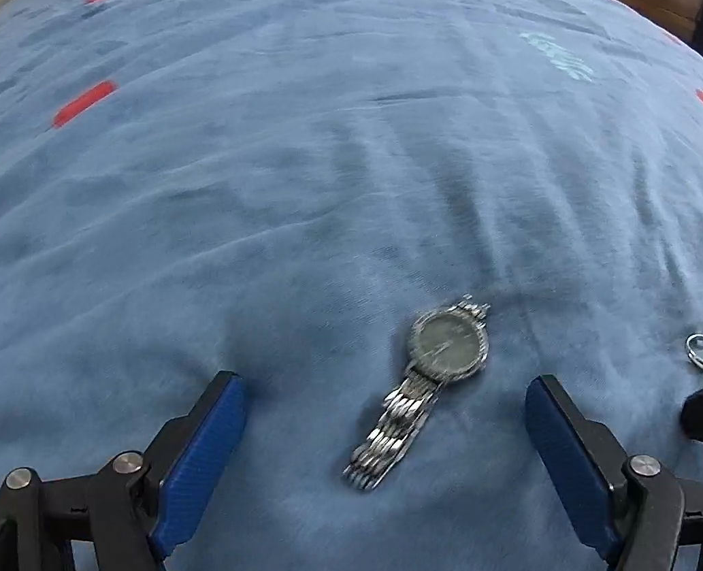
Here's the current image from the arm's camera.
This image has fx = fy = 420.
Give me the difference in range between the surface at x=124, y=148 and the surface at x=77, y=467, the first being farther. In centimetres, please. 7.7
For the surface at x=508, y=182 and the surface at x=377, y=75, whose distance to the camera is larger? surface at x=377, y=75
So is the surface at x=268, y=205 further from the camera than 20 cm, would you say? No.
